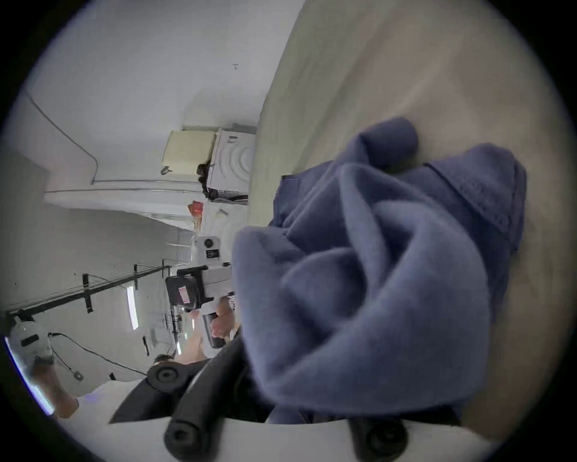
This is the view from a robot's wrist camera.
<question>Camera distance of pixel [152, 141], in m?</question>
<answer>1.368m</answer>
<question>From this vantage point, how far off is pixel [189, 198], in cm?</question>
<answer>188.5cm</answer>
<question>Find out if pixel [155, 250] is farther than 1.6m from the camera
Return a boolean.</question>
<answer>true</answer>
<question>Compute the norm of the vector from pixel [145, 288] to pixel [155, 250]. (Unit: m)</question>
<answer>1.188m</answer>
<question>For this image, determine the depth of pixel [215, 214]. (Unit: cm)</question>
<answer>117.0cm</answer>
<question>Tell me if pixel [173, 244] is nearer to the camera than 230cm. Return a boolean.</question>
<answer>false</answer>
